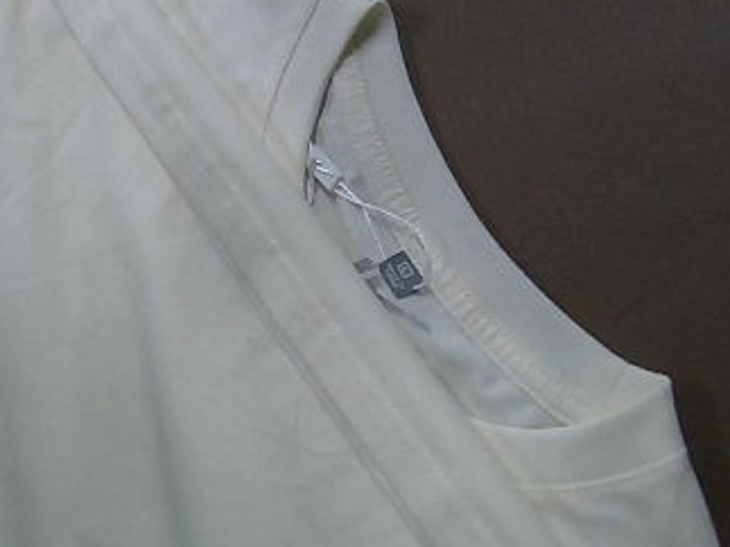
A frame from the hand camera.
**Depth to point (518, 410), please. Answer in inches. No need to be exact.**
Roughly 14 inches

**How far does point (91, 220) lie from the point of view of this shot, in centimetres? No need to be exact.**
Roughly 40 centimetres

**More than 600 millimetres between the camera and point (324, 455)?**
No

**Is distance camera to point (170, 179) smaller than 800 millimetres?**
Yes

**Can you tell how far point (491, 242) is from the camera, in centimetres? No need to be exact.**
Roughly 36 centimetres

